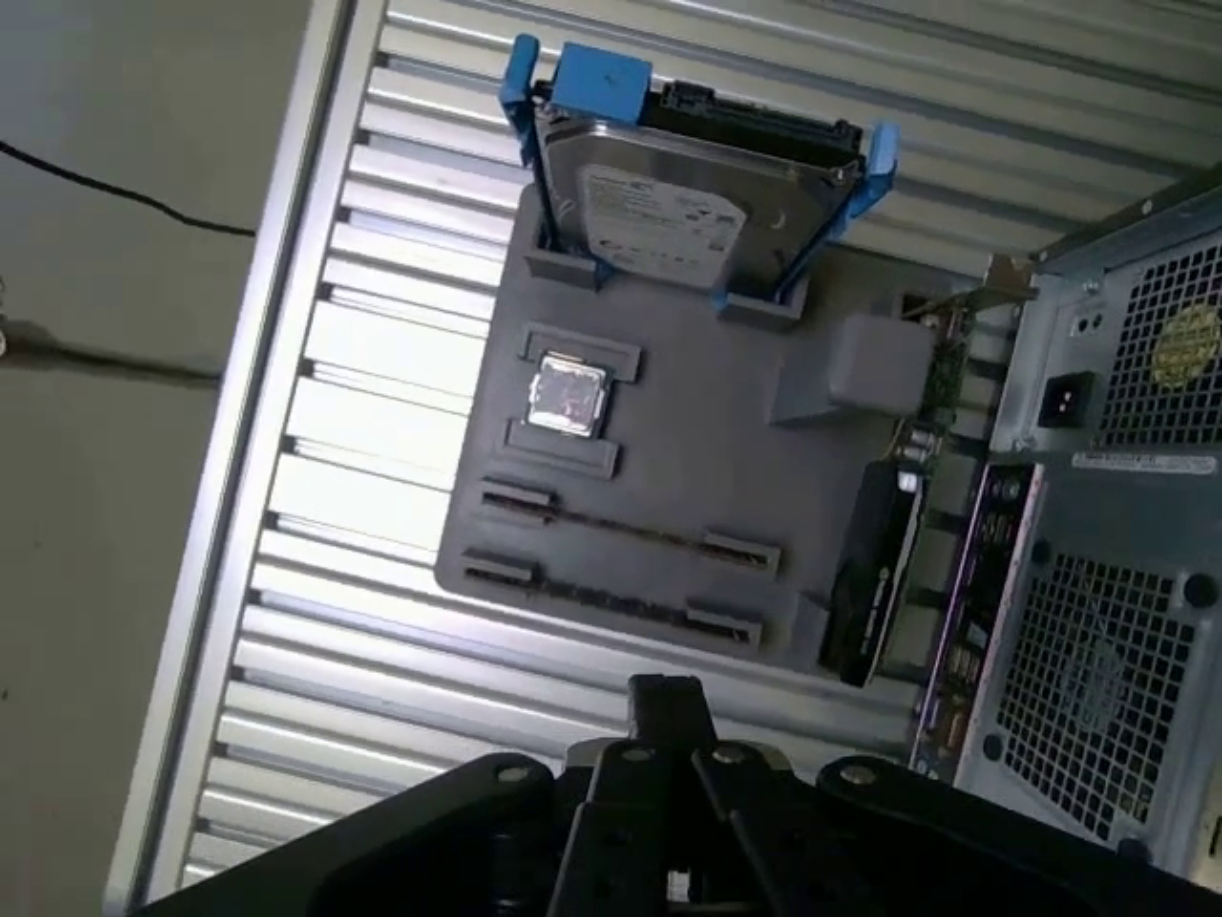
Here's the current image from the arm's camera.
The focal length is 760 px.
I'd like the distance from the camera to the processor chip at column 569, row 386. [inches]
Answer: Close to 14.1 inches.
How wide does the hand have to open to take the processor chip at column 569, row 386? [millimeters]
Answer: I'd estimate 35 millimeters.
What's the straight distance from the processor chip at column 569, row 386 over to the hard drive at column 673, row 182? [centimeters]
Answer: Looks like 13.1 centimeters.
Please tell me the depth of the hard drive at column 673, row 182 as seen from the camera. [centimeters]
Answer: The depth is 24.5 centimeters.
